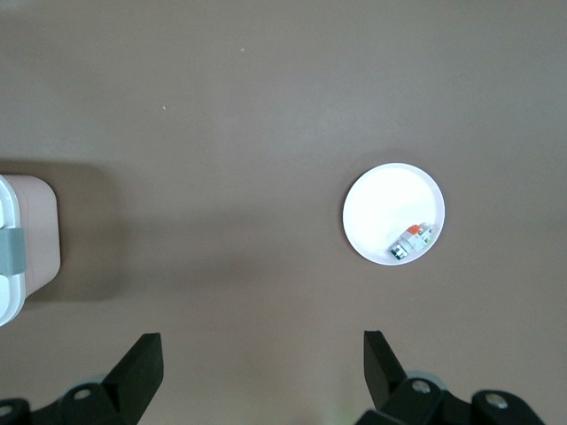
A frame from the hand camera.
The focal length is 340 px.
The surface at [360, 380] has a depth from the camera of 679 millimetres.
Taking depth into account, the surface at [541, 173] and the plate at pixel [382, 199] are 302 millimetres apart.
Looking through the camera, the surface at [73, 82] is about 582 millimetres away.
